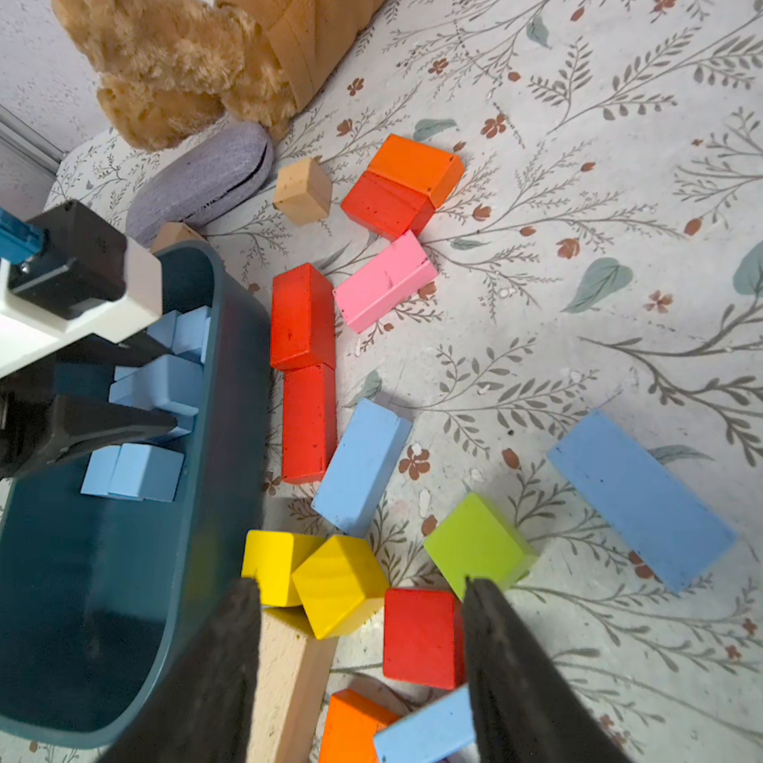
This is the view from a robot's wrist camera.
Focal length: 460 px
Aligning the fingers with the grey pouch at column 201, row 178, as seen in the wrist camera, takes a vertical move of four centimetres up.
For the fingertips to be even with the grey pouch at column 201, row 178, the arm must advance thirty-two centimetres.
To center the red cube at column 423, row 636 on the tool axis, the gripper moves two centimetres to the right and eight centimetres down.
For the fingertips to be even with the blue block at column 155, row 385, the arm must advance nineteen centimetres.
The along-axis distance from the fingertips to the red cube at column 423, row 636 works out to five centimetres.
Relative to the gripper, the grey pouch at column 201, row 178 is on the left.
